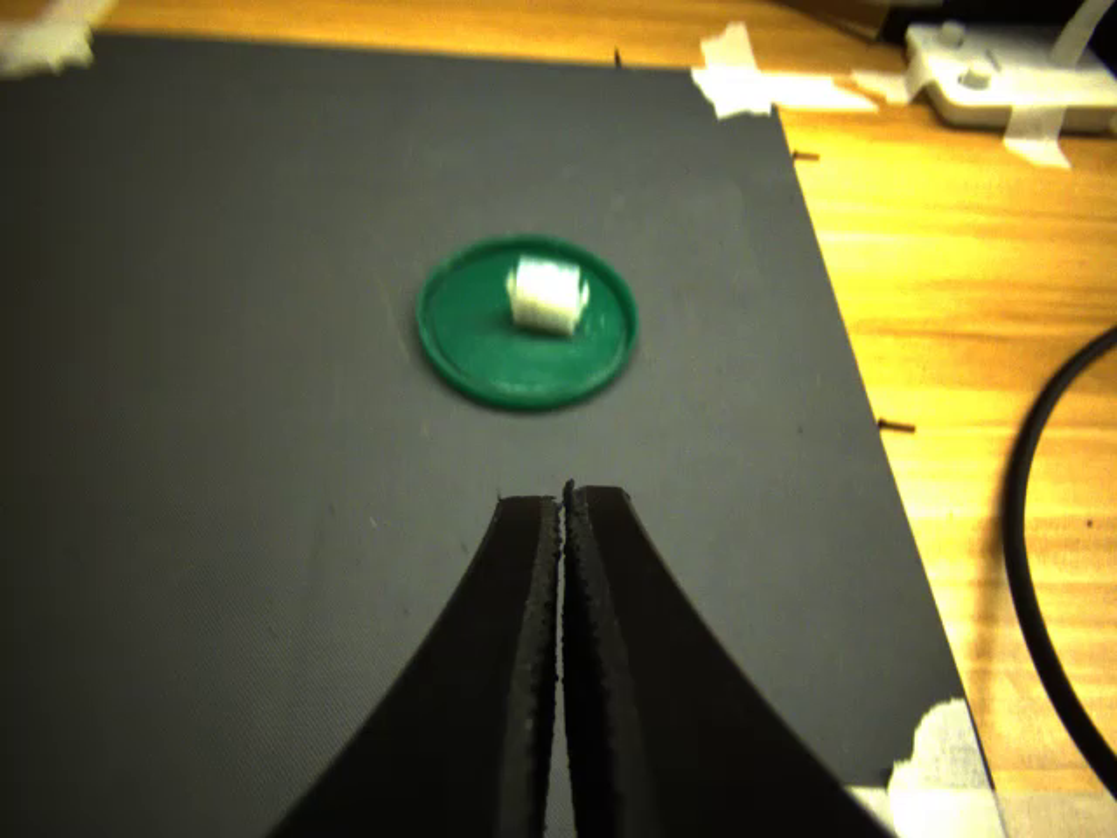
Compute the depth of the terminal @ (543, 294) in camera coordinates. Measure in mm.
398 millimetres.
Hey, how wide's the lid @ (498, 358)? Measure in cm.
8.5 centimetres.
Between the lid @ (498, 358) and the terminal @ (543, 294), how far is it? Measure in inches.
1.2 inches.
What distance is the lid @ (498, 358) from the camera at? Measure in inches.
15.8 inches.
